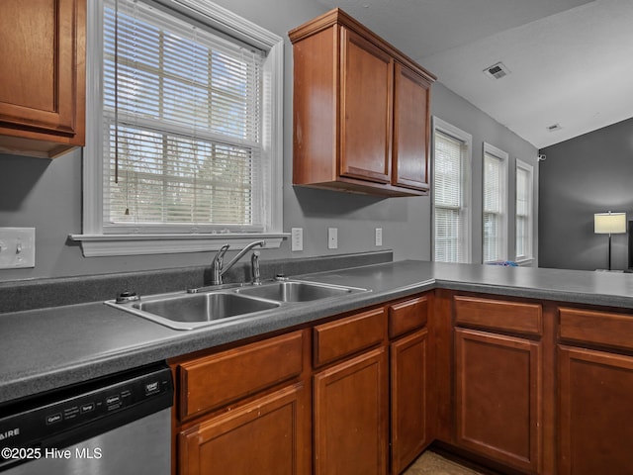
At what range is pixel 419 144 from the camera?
2580 millimetres

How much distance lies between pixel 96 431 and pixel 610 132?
7502 mm

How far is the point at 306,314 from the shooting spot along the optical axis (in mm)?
1264

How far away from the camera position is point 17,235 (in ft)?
4.07

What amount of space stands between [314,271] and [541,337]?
3.78 feet

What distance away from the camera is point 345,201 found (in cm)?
254

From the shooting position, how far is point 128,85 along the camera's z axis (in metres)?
1.58

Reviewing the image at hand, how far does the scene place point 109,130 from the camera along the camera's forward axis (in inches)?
60.1

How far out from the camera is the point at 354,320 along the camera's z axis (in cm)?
148

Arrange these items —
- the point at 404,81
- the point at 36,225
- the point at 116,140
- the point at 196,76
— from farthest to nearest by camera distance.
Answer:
the point at 404,81 > the point at 196,76 > the point at 116,140 > the point at 36,225

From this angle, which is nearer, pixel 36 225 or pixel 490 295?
pixel 36 225

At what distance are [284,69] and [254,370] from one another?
1.63 meters

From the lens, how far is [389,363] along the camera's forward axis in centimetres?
167

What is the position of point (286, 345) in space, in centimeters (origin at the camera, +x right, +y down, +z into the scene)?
(-9, 34, 122)

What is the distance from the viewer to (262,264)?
1.96 meters

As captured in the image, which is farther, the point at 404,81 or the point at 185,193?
the point at 404,81

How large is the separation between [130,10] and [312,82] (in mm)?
885

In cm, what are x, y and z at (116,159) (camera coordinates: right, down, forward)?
(-75, -29, 148)

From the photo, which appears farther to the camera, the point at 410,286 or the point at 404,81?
the point at 404,81

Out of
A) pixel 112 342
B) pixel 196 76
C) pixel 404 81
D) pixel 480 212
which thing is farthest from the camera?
pixel 480 212

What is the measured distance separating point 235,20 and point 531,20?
76.4 inches

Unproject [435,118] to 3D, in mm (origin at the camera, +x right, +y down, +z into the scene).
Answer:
(1058, -1058, 3492)

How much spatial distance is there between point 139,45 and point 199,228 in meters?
0.79
